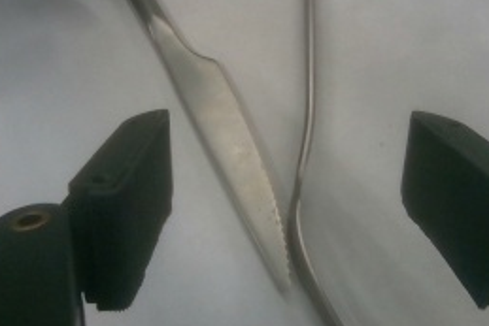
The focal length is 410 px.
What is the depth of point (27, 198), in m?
0.17
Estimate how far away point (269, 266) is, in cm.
14.6
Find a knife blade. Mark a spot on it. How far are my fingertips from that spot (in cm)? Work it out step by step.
Where the fingertips would meet: pixel (282, 133), depth ≈ 11.2 cm
Knife blade: pixel (197, 72), depth ≈ 18.3 cm
Ahead = object depth - fingertip depth = 18.3 - 11.2 = 7.1 cm
Right of the fingertips ≈ -3.2 cm
Down from the fingertips ≈ -2.3 cm
Total distance = √(ahead² + right² + down²) = √(7.1² + (-3.2)² + (-2.3)²) = 8.1 cm
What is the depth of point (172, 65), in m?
0.19
